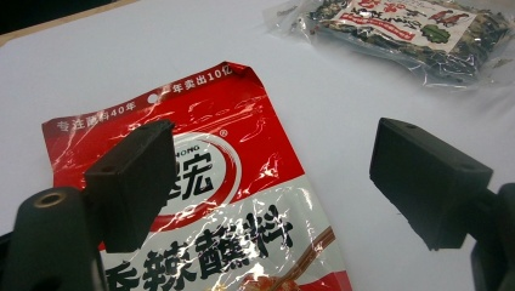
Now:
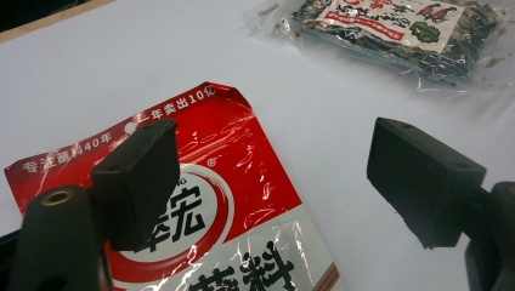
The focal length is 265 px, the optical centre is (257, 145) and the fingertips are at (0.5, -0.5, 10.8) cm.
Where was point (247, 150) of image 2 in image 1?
[257, 124]
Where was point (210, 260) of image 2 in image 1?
[215, 217]
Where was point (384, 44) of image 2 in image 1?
[394, 42]
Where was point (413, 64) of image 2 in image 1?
[421, 62]
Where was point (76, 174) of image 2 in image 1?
[102, 136]
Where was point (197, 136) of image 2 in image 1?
[212, 110]
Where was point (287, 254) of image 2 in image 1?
[287, 216]
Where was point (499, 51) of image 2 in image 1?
[508, 53]
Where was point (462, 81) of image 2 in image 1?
[468, 78]
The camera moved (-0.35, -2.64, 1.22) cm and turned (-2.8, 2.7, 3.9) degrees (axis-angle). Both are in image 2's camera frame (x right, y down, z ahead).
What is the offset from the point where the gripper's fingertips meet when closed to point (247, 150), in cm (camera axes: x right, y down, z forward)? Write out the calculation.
Same point in image 1: (257, 124)
Lens distortion: small
Corrected for the turn = (257, 124) rotated by (2.8, -2.7, -3.9) degrees = (243, 111)
Parallax in y = 111 - 150 = -39 px
Pixels from centre = 111 - 145 = -34 px
Depth = (focal length * move down - pixels from centre * move ahead) / parallax = (265 * (-2.64) - (-34) * 1.22) / (-39) = (-699.6 - (-41.48)) / (-39) = -658.12 / (-39) = 16.9 cm
Right of the camera = (x - centre x) * depth / focal length = (247 - 257) * 16.9 / 265 = -0.6 cm
Down from the camera = (y - centre y) * depth / focal length = (150 - 145) * 16.9 / 265 = 0.3 cm
Offset = (right, down, depth) - fingertips = (-0.6, 0.3, 16.9) - (0.5, -0.5, 10.8) = (-1.1, 0.8, 6.1) cm
If I closed now, would that point be between the fingertips? no
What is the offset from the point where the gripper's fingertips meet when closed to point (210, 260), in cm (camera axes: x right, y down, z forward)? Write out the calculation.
Same point in image 1: (215, 217)
Lens distortion: small
Corrected for the turn = (215, 217) rotated by (2.8, -2.7, -3.9) degrees = (207, 207)
Parallax in y = 207 - 260 = -53 px
Pixels from centre = 207 - 145 = 62 px
Depth = (focal length * move down - pixels from centre * move ahead) / parallax = (265 * (-2.64) - 62 * 1.22) / (-53) = (-699.6 - 75.64) / (-53) = -775.24 / (-53) = 14.6 cm
Right of the camera = (x - centre x) * depth / focal length = (210 - 257) * 14.6 / 265 = -2.6 cm
Down from the camera = (y - centre y) * depth / focal length = (260 - 145) * 14.6 / 265 = 6.3 cm
Offset = (right, down, depth) - fingertips = (-2.6, 6.3, 14.6) - (0.5, -0.5, 10.8) = (-3.1, 6.8, 3.8) cm
If I closed now, would that point be between the fingertips? no
